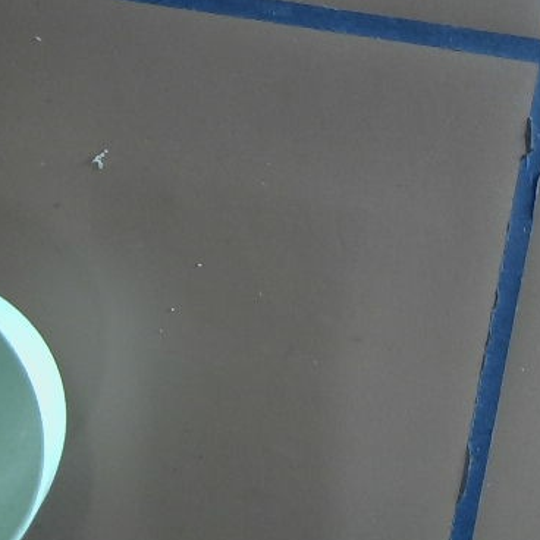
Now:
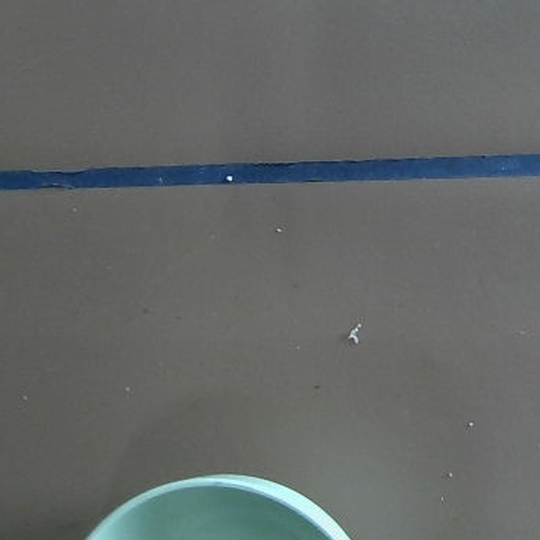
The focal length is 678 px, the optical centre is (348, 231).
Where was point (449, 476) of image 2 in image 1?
[171, 309]
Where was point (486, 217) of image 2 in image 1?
[248, 62]
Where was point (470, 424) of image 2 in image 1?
[198, 264]
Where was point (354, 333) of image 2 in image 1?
[99, 158]
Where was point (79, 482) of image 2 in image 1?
out of view
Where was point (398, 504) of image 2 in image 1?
[119, 328]
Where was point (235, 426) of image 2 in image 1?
out of view
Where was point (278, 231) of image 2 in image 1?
[36, 39]
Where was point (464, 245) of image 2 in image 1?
[222, 87]
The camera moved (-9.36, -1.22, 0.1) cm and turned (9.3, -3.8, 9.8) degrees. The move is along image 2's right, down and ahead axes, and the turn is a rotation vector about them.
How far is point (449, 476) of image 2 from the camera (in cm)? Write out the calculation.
In image 1: (171, 309)
Lens distortion: small
Corrected for the turn = (171, 309) rotated by (-9.3, 3.8, -9.8) degrees = (238, 447)
Disparity in x = 238 − 449 = -211 px
Pixels from centre = 238 − 348 = -110 px
Depth = (focal length × move right − pixels from centre × move ahead) ÷ disparity = (678 × (-9.36) − (-110) × 0.1) ÷ (-211) = (-6346.08 − (-11)) ÷ (-211) = -6335.08 ÷ (-211) = 30.0 cm
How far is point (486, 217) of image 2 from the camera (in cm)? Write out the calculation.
In image 1: (248, 62)
Lens distortion: small
Corrected for the turn = (248, 62) rotated by (-9.3, 3.8, -9.8) degrees = (278, 191)
Disparity in x = 278 − 486 = -208 px
Pixels from centre = 278 − 348 = -70 px
Depth = (focal length × move right − pixels from centre × move ahead) ÷ disparity = (678 × (-9.36) − (-70) × 0.1) ÷ (-208) = (-6346.08 − (-7)) ÷ (-208) = -6339.08 ÷ (-208) = 30.5 cm
